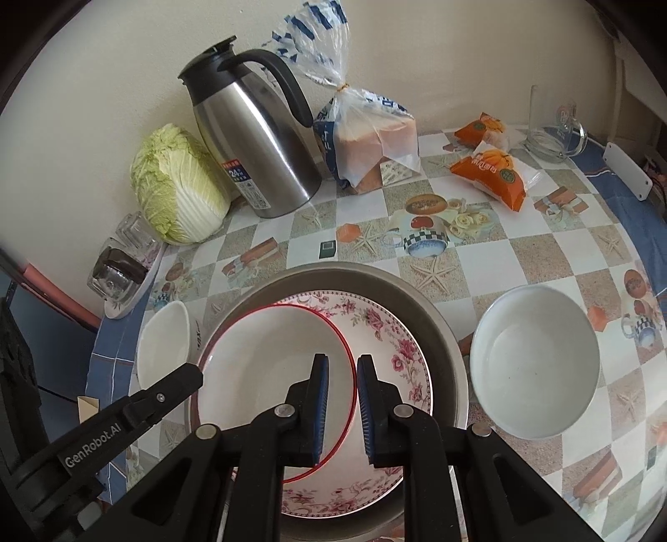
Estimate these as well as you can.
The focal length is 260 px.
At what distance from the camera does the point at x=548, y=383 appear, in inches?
6.0 inches
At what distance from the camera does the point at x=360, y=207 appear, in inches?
12.8 inches
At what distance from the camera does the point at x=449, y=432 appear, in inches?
2.7 inches
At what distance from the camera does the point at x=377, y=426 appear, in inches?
2.8 inches
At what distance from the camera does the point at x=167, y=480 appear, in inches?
1.7 inches
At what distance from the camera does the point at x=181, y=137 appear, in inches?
10.6 inches
